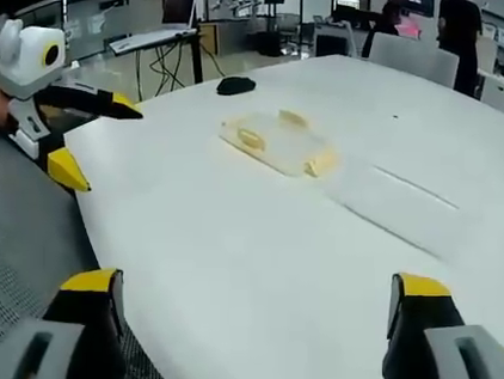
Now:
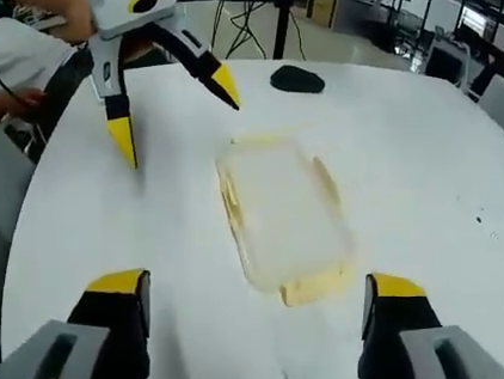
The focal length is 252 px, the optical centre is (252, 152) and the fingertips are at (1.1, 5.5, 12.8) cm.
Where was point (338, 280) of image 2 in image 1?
[333, 156]
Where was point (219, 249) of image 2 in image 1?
[251, 171]
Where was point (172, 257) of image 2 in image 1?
[220, 193]
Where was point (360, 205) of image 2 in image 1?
[319, 126]
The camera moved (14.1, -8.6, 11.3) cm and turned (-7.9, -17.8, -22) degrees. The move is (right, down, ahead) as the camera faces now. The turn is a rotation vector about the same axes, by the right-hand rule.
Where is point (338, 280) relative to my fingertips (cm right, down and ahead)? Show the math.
Same point in image 1: (333, 156)
Lens distortion: too large to triangulate
Estimated depth ≈ 19.3 cm
Right of the camera ≈ 7.6 cm
Down from the camera ≈ 11.3 cm
Offset = (right, down, depth) − fingertips = (7.6, 11.3, 19.3) − (1.1, 5.5, 12.8) = (6.5, 5.8, 6.5) cm
If I closed now, would that point be between the fingertips? no
